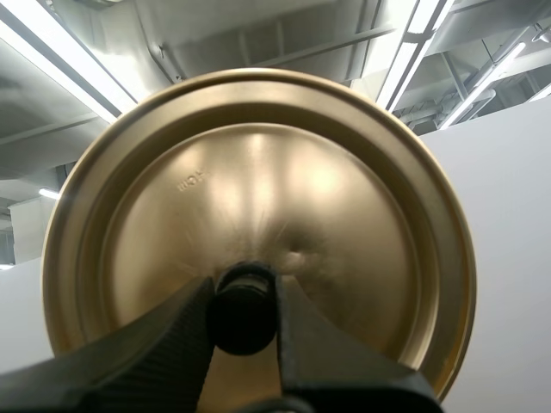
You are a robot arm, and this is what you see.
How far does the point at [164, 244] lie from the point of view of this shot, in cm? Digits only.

15.3

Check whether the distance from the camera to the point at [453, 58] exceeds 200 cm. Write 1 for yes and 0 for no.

1

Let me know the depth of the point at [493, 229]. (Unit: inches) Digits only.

18.1

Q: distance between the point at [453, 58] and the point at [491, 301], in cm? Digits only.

405.6

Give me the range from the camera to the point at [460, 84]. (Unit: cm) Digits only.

359.7

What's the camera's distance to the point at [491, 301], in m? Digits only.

0.442

